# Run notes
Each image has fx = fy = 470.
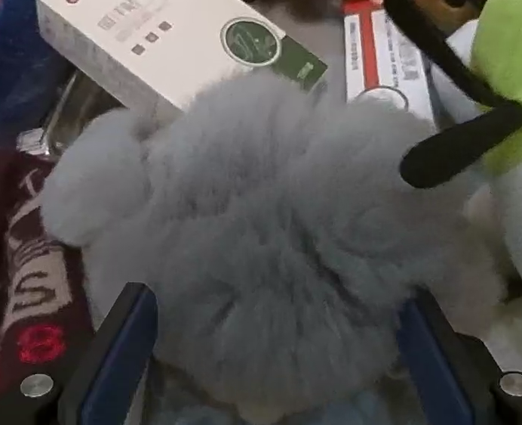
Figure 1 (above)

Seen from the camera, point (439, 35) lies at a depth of 10 centimeters.
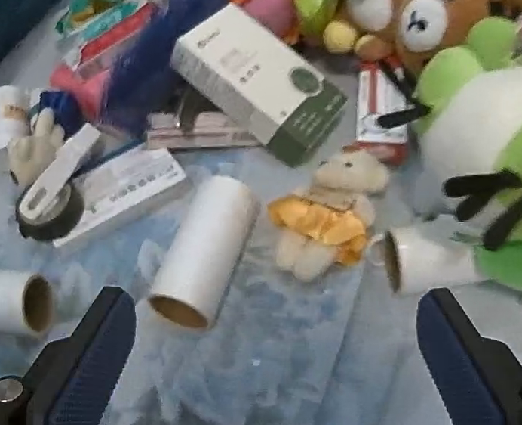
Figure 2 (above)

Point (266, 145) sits 38 centimeters from the camera.
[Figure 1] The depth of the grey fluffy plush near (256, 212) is 12 centimeters.
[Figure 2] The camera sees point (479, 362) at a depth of 8 centimeters.
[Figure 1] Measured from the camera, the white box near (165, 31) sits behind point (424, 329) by 11 centimeters.
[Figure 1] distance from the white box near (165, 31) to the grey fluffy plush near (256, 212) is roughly 13 centimeters
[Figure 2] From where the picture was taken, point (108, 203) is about 36 centimeters away.
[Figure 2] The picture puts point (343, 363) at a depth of 28 centimeters.
